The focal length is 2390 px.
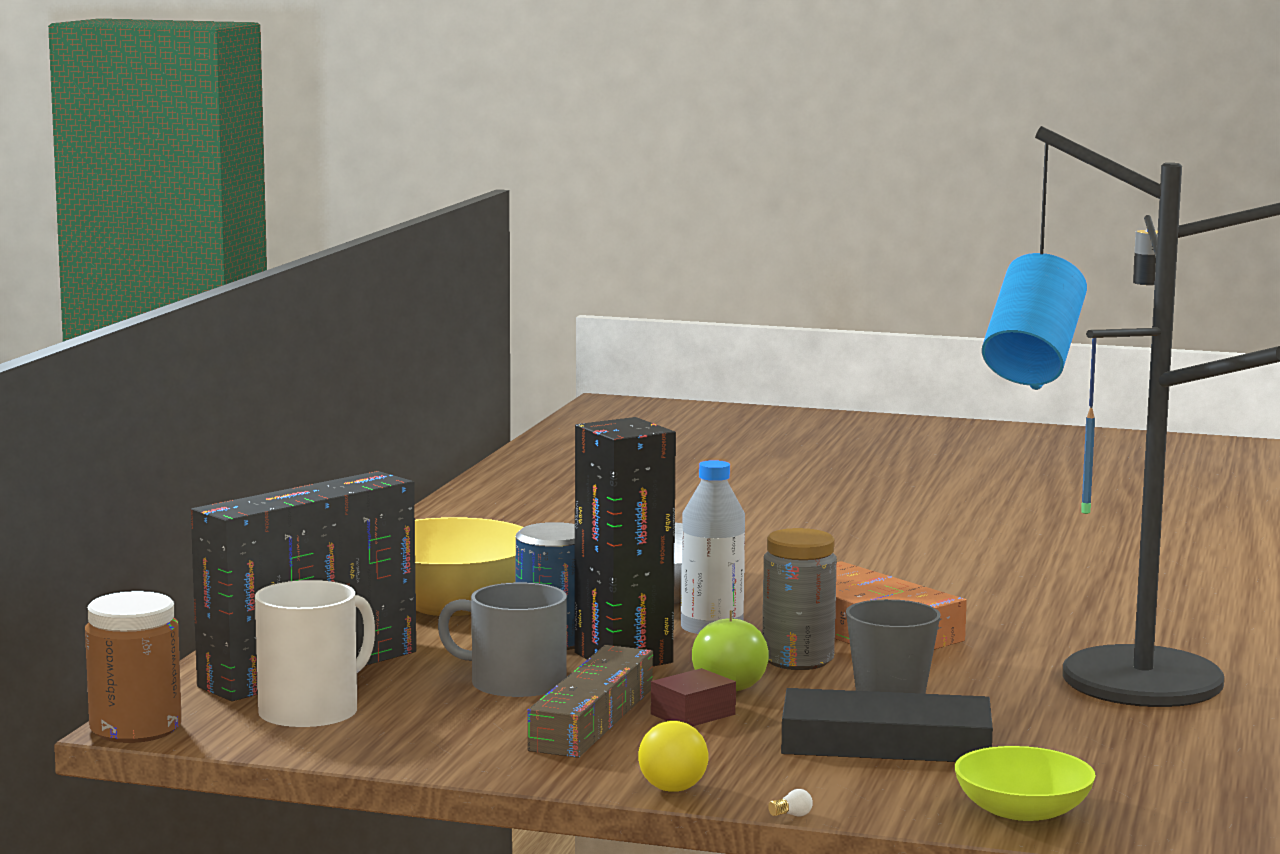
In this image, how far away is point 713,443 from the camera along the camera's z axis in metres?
3.155

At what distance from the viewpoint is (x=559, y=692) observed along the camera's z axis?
2.058 m

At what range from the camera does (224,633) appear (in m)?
2.132

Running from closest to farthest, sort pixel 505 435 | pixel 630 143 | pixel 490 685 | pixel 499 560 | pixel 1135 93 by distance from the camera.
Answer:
1. pixel 490 685
2. pixel 499 560
3. pixel 505 435
4. pixel 630 143
5. pixel 1135 93

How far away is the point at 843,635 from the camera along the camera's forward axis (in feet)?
7.625

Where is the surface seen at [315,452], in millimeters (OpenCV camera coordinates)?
(-385, 30, 2834)

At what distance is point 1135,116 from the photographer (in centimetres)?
549.0

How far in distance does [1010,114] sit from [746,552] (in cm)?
293.8

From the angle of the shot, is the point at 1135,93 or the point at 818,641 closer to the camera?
the point at 818,641

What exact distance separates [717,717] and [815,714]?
114 mm

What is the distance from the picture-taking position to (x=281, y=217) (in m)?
4.758

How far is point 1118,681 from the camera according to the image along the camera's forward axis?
217.3 cm

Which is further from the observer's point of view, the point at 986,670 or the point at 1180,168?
the point at 986,670

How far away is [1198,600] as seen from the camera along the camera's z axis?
247.2 centimetres

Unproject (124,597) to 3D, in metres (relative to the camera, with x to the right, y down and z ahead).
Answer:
(-0.444, 0.147, 2.060)

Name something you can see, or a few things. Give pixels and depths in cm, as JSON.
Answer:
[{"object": "bulb", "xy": [792, 804], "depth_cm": 187.5}, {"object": "box", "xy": [589, 701], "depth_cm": 203.6}]

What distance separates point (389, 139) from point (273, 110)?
245mm

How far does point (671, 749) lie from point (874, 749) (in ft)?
0.661
